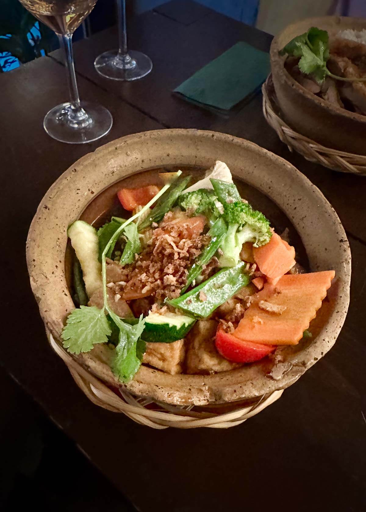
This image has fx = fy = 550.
Q: How long is the orange carrot slice at pixel (293, 313), measured along its longest visible side?
a: 1.8 inches
b: 4.5 inches
c: 7.0 inches
d: 2.9 inches
A: d
Q: How far from the camera would you say the wicker basket at pixel (159, 408) is?
a: 13.4 inches
b: 59.2 inches
c: 28.2 inches
A: a
Q: the orange carrot slice at pixel (293, 313), width
a: 1.6 inches
b: 3.3 inches
A: a
Q: Before the grasp: does the vegetable curry dish at pixel (187, 280) fit within a 8 inches grip aperture?
a: Yes
b: No
A: a
Q: The green paper napkin at pixel (227, 77) or the orange carrot slice at pixel (293, 313): which one is nearer the camera?
a: the green paper napkin
b: the orange carrot slice
A: b
Q: How far does the camera sit from the fresh green herb garnish at pixel (101, 323)?
a: 12.9 inches
b: 26.8 inches
A: a
